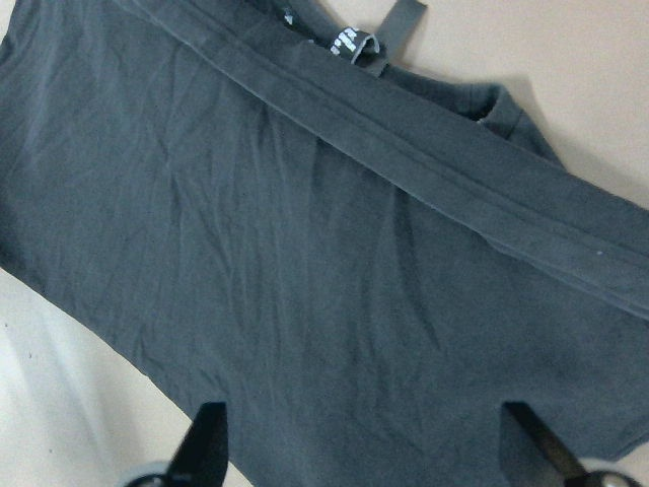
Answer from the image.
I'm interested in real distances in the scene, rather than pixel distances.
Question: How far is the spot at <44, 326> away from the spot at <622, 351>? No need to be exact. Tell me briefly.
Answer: Straight line: 479 mm.

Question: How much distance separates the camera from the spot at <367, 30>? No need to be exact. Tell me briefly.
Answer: I'd say 266 mm.

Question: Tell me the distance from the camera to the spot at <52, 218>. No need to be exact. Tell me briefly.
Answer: The depth is 428 mm.

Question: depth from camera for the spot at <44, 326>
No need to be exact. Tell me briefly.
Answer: The camera is 458 mm from the spot at <44, 326>.

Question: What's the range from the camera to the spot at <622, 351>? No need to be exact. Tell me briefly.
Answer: 214 mm, roughly.

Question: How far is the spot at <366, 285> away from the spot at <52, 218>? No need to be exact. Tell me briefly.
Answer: Around 316 mm, point to point.

